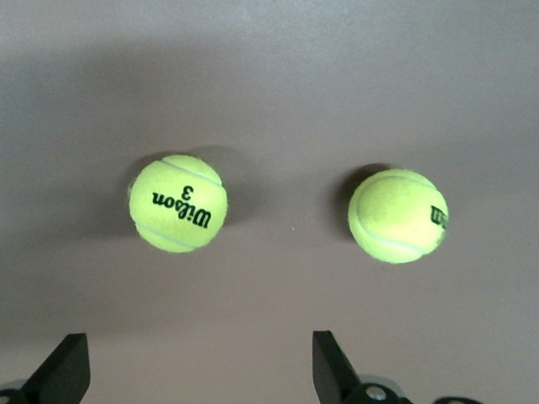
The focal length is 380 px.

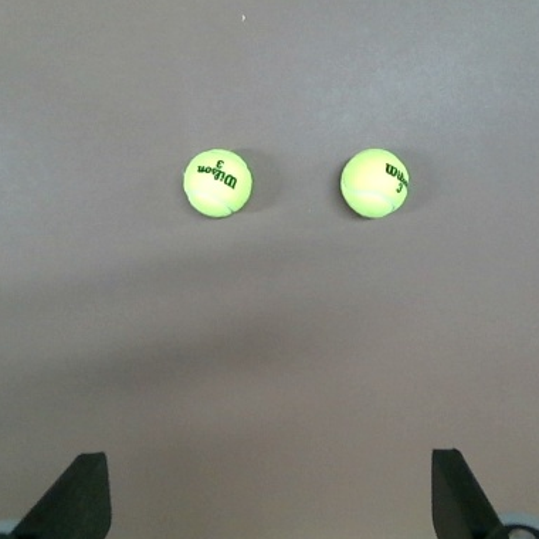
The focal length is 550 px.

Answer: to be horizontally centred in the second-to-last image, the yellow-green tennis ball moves left.
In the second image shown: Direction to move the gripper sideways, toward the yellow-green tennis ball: right.
